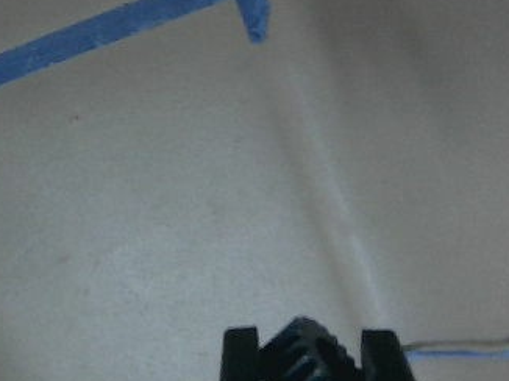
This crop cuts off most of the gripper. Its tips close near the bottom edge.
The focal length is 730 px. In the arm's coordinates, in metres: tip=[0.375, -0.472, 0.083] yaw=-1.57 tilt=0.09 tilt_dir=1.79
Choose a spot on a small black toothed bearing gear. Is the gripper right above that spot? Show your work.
Small black toothed bearing gear: at (313, 380)
Spot straight below the gripper: (309, 375)
Gap right in the picture ≈ 0.001 m
Gap up in the picture ≈ 0.006 m
Picture right, in the arm's axes = (cos(yaw), sin(yaw)) = (cos(-1.57), sin(-1.57)) = (0.001, -1.000)
Picture up, in the arm's axes = (-sin(yaw), cos(yaw)) = (1.000, 0.001)
Move = gap right × picture right + gap up × picture up = 0.001 × (0.001, -1.000) + 0.006 × (1.000, 0.001) = (0.006, -0.001) m
New position = tip + move = (0.375, -0.472) + (0.006, -0.001) = (0.381, -0.473) m
Length of the move = √(0.006² + (-0.001)²) = 0.006 m
Lined up (within 0.02 m)? 0.006 < 0.02, so yes
